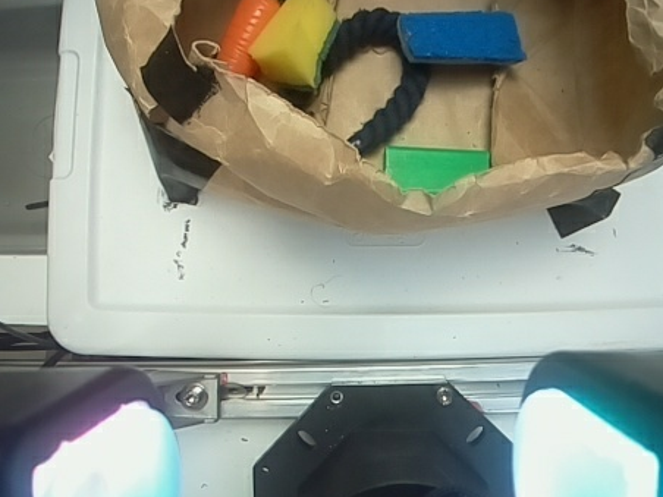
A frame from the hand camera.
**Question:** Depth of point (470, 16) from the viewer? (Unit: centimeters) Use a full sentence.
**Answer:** Point (470, 16) lies at roughly 26.5 cm from the camera.

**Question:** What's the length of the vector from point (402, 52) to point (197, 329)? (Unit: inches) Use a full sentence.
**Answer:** The direct distance between point (402, 52) and point (197, 329) works out to 8.2 in.

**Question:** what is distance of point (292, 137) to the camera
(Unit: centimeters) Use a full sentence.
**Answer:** The depth of point (292, 137) is 15.5 cm.

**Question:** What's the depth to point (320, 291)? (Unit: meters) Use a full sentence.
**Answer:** The distance between the lens and point (320, 291) is 0.287 m.

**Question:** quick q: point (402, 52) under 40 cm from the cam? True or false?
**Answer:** True.

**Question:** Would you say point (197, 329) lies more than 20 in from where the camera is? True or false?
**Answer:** False.

